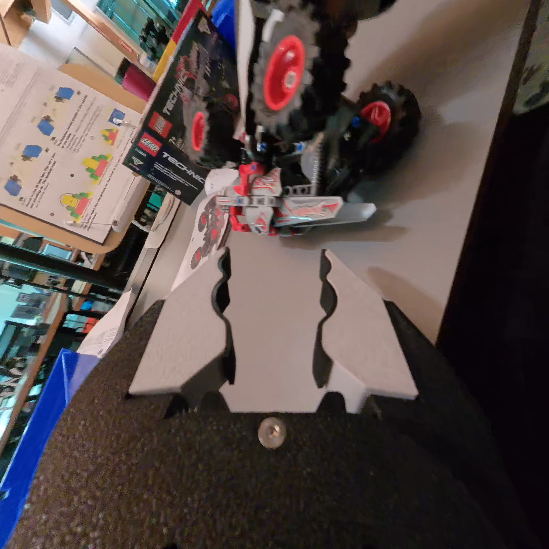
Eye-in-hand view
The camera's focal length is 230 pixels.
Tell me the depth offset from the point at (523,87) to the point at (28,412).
Approx. 130.9 cm

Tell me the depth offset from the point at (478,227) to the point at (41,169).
Approx. 31.3 cm

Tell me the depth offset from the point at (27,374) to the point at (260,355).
Approx. -121.4 cm

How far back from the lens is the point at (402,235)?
Approx. 16.0 cm

